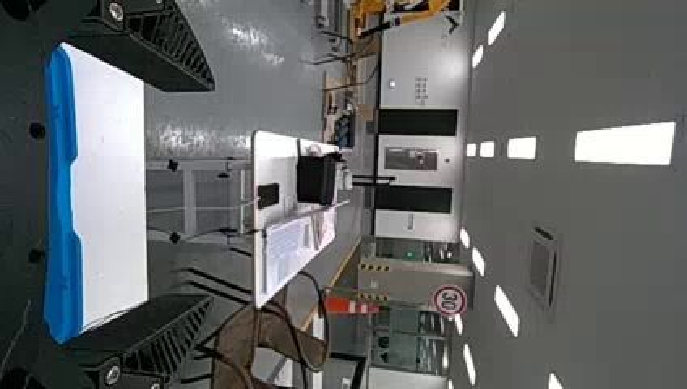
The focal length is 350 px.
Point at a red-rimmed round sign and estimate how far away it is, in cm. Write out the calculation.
Location: (449, 297)
Endpoints: (433, 301), (465, 301)
Size in pixels = 465 − 433 = 32 px
Actual size ≈ 43.7 cm
Depth = focal length × actual size / size in pixels = 350 × 43.7 / 32 = 478.0 cm
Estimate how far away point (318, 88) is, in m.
4.375
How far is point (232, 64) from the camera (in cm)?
234.3
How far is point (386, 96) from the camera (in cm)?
919.2
